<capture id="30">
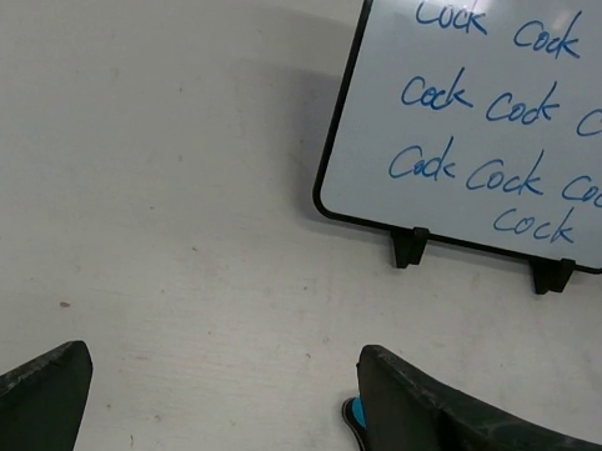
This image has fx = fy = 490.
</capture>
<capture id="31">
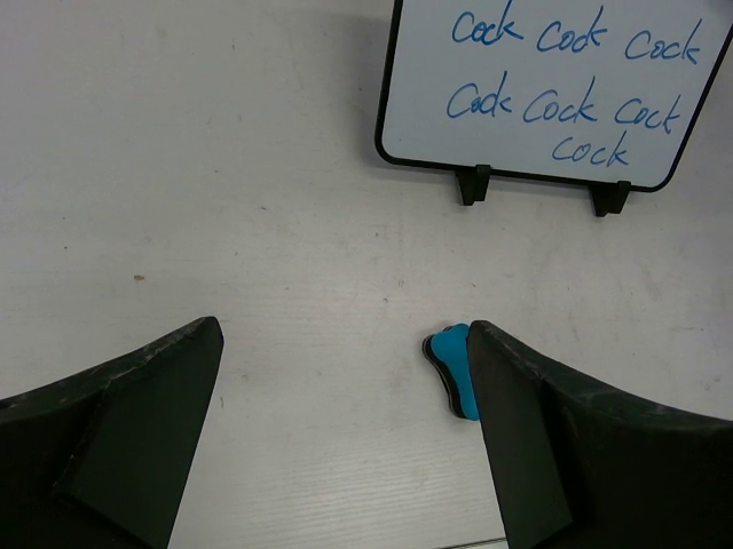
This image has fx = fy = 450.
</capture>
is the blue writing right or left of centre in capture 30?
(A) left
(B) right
B

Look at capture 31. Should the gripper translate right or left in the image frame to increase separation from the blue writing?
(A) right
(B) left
B

